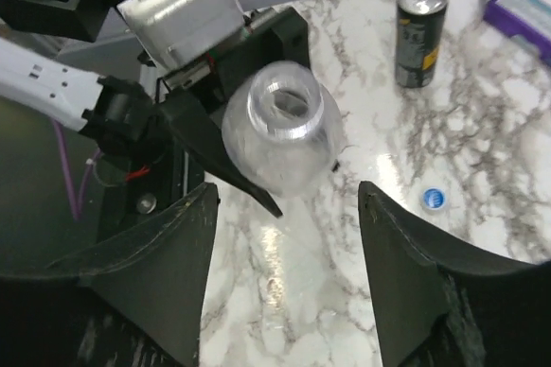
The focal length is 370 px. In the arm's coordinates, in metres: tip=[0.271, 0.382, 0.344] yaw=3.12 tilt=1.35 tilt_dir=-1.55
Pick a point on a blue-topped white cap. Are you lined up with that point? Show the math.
Blue-topped white cap: pixel (434, 200)
Where the gripper would land, going straight down: (350, 284)
Offset right in the picture ≈ 0.108 m
Offset up in the picture ≈ 0.089 m
Picture right, in the arm's axes = (cos(yaw), sin(yaw)) = (cos(3.12), sin(3.12)) = (-1.000, 0.022)
Picture up, in the arm's axes = (-sin(yaw), cos(yaw)) = (-0.022, -1.000)
Move = offset right * picture right + offset up * picture up = 0.108 * (-1.000, 0.022) + 0.089 * (-0.022, -1.000) = (-0.110, -0.087) m
New position = tip + move = (0.271, 0.382) + (-0.110, -0.087) = (0.161, 0.295) m
Length of the move = sqrt((-0.110)^2 + (-0.087)^2) = 0.140 m
Lined up (within 0.02 m)? 0.140 >= 0.02, so no
